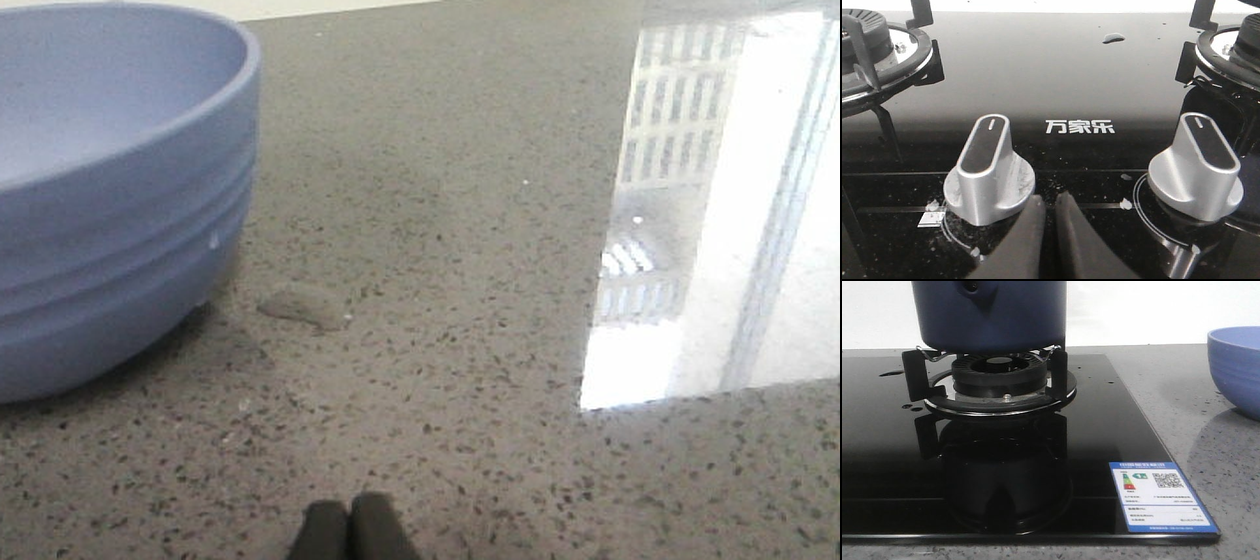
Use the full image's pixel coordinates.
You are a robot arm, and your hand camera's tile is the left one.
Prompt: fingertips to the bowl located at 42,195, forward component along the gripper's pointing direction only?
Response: ~3.9cm

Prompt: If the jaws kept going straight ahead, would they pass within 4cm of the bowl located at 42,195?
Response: No

